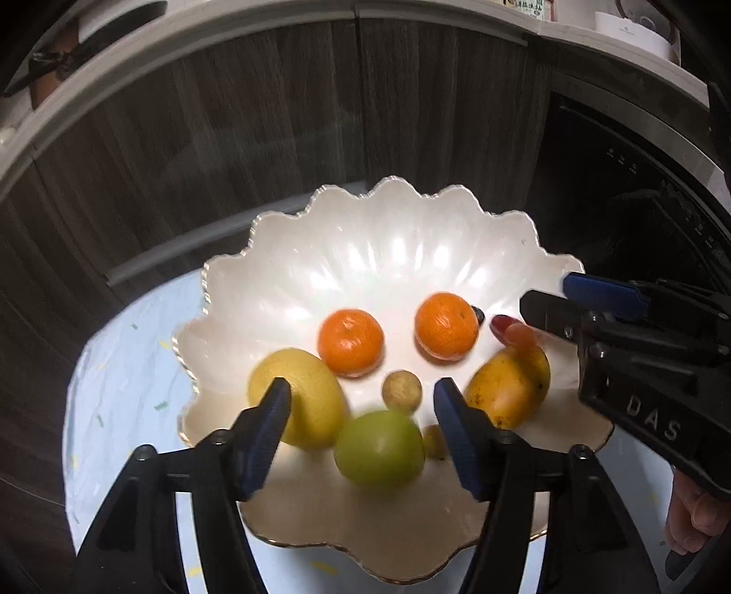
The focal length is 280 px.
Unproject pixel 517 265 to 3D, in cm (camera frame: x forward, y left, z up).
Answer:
(20.8, -13.1, 3.9)

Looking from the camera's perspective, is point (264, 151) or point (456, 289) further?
point (264, 151)

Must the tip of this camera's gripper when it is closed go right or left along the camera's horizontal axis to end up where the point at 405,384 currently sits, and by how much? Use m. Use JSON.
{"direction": "right", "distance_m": 0.026}

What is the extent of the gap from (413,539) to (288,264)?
217 mm

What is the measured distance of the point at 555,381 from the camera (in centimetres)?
15.6

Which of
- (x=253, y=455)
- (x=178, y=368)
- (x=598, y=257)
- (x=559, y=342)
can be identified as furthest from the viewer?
(x=598, y=257)

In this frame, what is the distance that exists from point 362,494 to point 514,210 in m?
0.735

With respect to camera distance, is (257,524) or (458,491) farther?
(458,491)

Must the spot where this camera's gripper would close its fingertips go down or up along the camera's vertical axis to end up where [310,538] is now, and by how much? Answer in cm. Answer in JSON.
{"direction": "down", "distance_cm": 6.5}

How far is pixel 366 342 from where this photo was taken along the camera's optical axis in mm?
178

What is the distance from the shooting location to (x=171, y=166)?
32.9 centimetres

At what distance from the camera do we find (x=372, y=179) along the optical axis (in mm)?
486

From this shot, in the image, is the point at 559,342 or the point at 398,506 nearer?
the point at 398,506

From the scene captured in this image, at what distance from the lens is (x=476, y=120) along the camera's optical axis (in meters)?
0.429

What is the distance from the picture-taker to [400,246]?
254 mm

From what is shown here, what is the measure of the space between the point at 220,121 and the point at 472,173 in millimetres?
506

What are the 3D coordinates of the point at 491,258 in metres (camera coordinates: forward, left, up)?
(0.224, -0.113, 0.046)

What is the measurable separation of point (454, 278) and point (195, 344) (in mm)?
213

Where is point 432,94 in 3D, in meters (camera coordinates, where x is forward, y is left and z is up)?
(0.373, -0.124, 0.378)

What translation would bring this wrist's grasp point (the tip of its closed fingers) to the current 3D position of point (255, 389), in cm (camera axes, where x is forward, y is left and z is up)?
(1.2, 5.8, -0.8)

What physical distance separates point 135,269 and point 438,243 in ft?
1.817

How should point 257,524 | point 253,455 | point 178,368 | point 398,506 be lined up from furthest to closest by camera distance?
point 178,368 → point 398,506 → point 257,524 → point 253,455

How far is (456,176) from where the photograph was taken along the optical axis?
20.83 inches

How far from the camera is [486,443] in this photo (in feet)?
0.234

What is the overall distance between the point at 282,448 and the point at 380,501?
6.7 centimetres

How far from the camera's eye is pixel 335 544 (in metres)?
0.091

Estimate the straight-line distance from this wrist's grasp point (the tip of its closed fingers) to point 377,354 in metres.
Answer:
0.055
